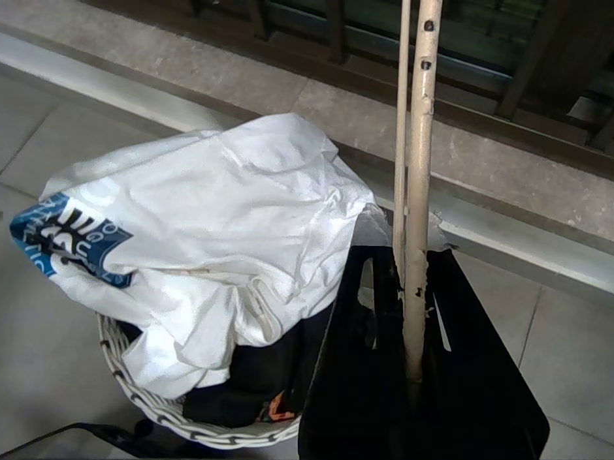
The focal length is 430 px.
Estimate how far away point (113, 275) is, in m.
0.48
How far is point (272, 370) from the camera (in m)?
0.49
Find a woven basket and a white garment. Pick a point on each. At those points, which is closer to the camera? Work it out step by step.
Woven basket: at (261, 434), depth ≈ 44.1 cm
White garment: at (197, 224), depth ≈ 48.7 cm
Comparison: 44.1 < 48.7
Closer to the camera: woven basket
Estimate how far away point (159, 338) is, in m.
0.47
